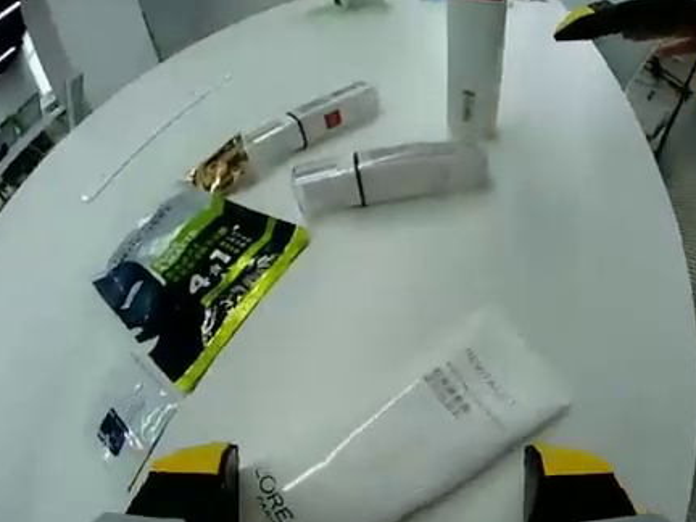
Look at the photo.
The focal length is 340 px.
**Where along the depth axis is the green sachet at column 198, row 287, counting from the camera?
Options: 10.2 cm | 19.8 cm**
19.8 cm

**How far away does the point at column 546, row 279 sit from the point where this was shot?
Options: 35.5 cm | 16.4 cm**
16.4 cm

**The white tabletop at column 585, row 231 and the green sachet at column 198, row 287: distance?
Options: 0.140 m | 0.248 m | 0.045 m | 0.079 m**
0.248 m

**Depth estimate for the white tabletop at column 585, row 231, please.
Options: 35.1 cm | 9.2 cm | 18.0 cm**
18.0 cm

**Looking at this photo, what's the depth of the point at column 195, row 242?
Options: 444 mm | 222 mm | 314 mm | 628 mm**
222 mm

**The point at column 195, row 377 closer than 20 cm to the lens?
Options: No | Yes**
Yes

